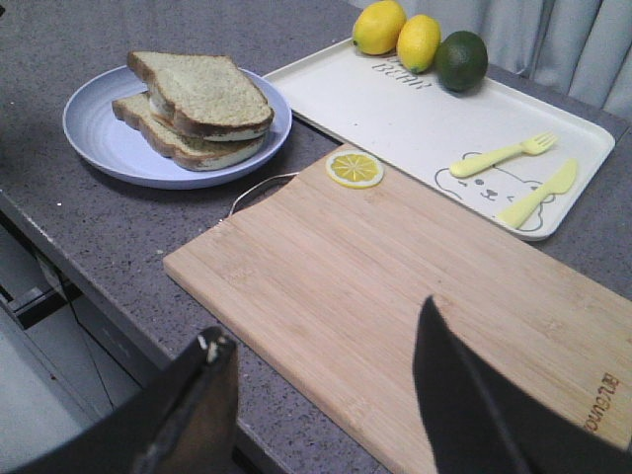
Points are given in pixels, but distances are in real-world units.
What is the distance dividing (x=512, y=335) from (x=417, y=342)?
288mm

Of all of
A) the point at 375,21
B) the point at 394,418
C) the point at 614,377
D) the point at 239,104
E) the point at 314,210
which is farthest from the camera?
the point at 375,21

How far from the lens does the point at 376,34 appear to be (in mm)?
671

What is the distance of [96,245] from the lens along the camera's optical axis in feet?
1.323

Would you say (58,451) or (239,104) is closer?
(58,451)

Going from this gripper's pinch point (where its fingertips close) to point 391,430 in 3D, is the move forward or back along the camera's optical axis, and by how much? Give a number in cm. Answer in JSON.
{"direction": "forward", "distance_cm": 18.6}

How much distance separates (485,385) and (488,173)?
19.00 inches

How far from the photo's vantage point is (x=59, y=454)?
0.066 metres

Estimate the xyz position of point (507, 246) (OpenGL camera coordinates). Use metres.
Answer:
(0.171, -0.018, -0.430)

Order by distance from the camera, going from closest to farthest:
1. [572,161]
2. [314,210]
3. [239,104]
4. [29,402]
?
[314,210], [239,104], [572,161], [29,402]

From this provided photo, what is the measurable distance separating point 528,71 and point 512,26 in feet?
0.226

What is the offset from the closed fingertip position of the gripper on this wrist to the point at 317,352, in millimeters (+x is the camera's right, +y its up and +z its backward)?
(0, -55, -219)

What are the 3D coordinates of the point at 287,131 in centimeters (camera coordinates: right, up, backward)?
(-2.6, 9.5, -49.4)

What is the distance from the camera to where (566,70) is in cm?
67.7

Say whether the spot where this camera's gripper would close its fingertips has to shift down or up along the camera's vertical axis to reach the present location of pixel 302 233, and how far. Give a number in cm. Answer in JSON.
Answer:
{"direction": "up", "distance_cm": 2.5}

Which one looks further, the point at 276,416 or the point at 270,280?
the point at 270,280

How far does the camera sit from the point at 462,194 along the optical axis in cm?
49.8

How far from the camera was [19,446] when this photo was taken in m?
1.060

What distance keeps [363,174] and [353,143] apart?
61mm

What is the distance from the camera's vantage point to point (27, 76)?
574mm

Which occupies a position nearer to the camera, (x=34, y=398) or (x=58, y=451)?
(x=58, y=451)

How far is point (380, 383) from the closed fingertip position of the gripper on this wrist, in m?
0.224

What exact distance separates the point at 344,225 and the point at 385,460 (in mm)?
193

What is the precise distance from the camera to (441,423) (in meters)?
0.095

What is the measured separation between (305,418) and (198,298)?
118mm

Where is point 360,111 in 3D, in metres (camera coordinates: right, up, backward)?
(0.059, 0.140, -0.595)

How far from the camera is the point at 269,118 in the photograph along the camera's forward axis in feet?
1.598
